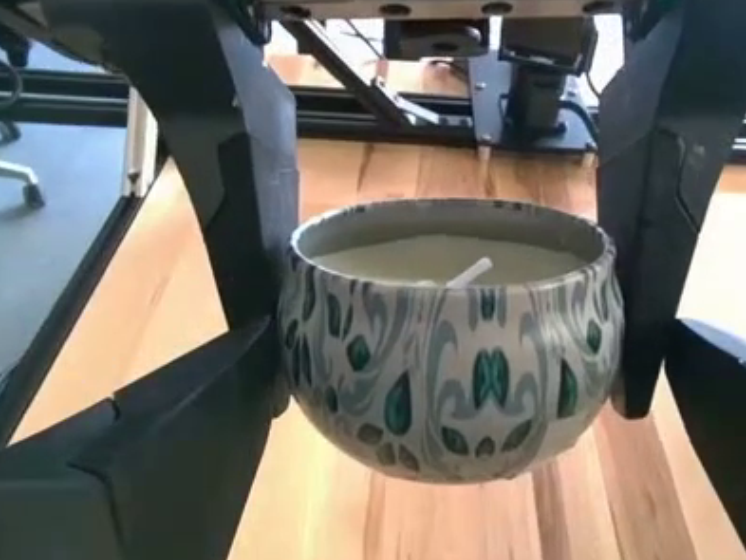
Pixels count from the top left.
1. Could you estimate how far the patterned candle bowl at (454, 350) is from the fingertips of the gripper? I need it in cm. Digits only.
2.4
